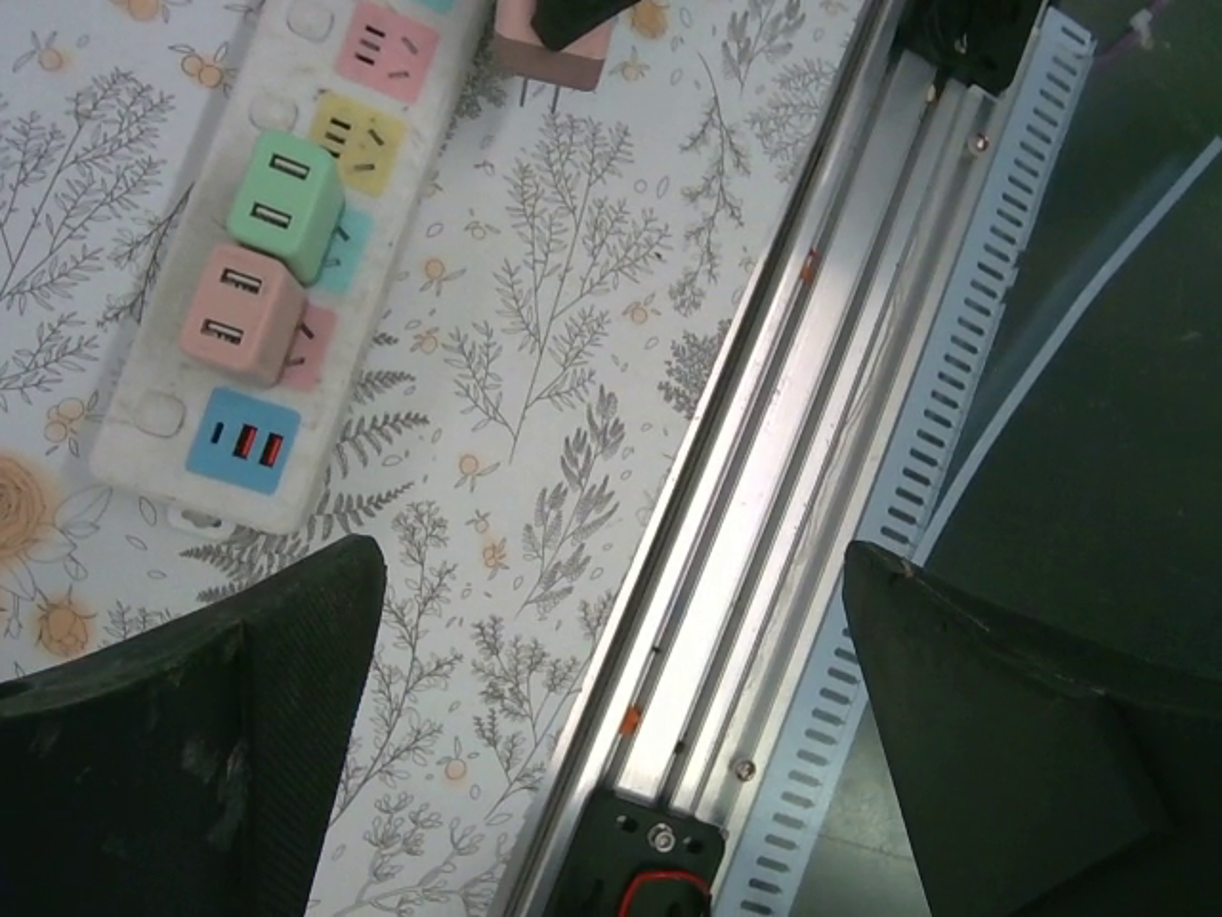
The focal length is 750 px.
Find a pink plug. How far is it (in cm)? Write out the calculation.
Position in the image: (239, 329)
Edges: (224, 369), (267, 256)
Span in pixels = √((267 − 224)² + (369 − 256)²) = 121 px
Real span ≈ 4.0 cm
Depth = focal length × real span / span in pixels = 750 × 4.0 / 121 = 24.8 cm
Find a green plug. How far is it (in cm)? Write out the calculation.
Position in the image: (287, 209)
Edges: (269, 254), (312, 144)
Span in pixels = √((312 − 269)² + (254 − 144)²) = 118 px
Real span ≈ 4.1 cm
Depth = focal length × real span / span in pixels = 750 × 4.1 / 118 = 26.1 cm
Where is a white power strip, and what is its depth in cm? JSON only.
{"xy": [358, 77], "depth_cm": 29.9}
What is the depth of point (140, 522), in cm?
30.4
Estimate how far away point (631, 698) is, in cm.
35.5
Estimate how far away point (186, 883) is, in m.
0.082
